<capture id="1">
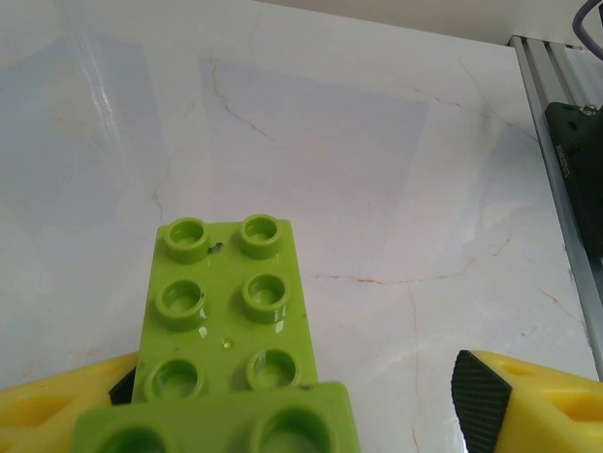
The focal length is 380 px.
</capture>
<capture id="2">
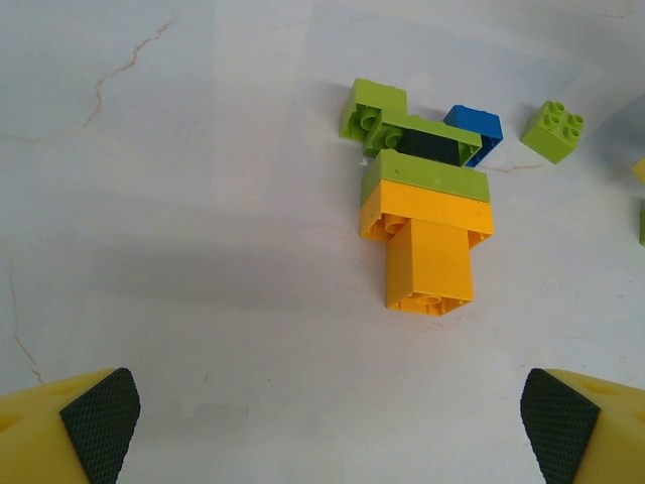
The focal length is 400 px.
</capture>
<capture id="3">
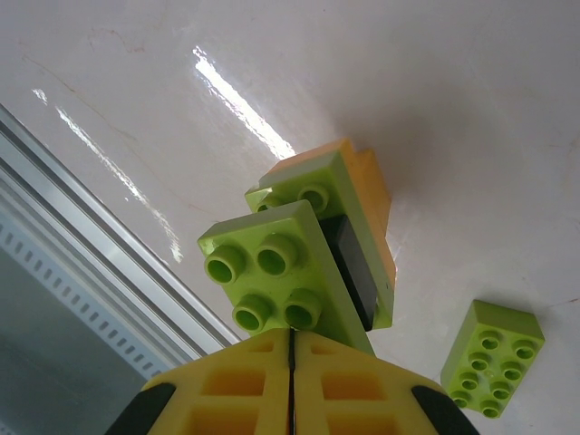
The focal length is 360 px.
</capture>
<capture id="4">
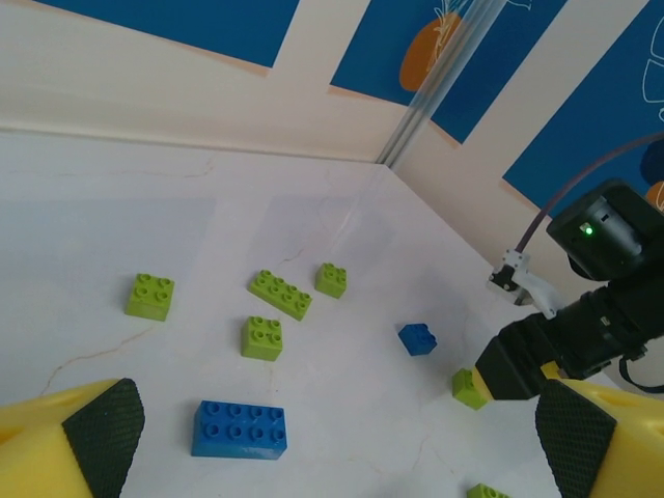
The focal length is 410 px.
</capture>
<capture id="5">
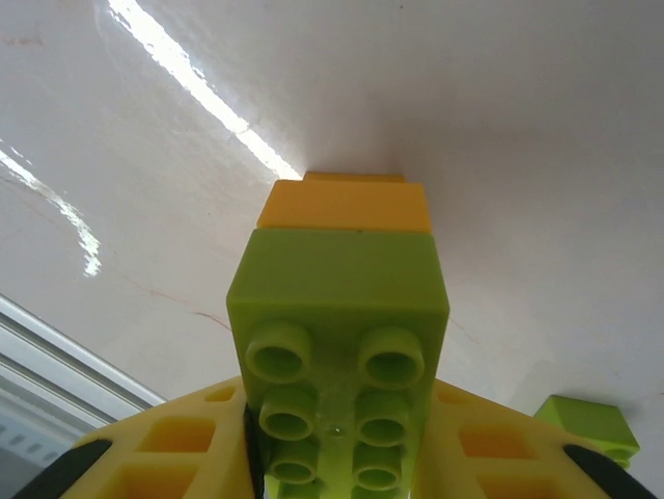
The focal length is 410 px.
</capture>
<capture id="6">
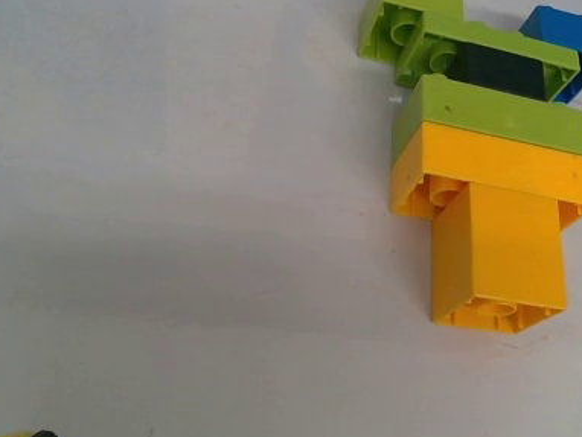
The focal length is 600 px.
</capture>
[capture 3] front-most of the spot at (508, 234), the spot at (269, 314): spot at (269, 314)
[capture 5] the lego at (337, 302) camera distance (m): 0.06
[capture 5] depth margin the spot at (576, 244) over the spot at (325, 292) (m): 0.07
